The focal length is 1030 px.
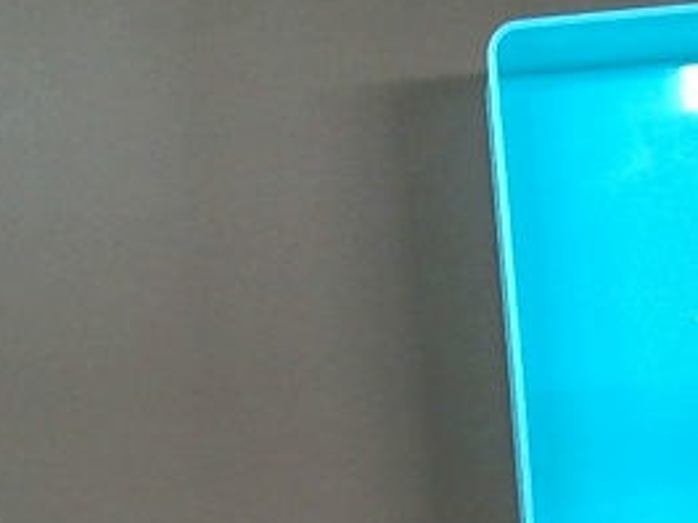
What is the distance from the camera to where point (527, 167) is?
0.588m

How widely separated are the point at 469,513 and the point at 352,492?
70 millimetres

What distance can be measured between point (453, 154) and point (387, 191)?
0.043 m

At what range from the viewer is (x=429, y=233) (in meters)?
0.590

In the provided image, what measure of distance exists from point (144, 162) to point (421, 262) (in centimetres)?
16.8

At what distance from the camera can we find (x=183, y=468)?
1.955ft

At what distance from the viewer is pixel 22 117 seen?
0.595 metres

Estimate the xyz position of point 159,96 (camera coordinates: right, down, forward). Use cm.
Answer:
(-10.6, -9.2, 59.3)

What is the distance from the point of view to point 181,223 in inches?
23.37

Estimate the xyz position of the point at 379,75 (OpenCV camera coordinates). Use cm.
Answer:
(1.8, -10.4, 58.9)

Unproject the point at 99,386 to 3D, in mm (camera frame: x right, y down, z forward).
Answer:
(-145, 74, 597)

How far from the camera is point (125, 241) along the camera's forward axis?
0.595 m

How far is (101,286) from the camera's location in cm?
59.5

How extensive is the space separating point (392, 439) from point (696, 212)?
219 mm

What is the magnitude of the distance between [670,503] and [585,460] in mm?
57

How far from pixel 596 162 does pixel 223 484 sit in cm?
28.5

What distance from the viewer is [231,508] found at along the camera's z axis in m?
0.596

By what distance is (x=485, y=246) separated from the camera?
0.589 meters
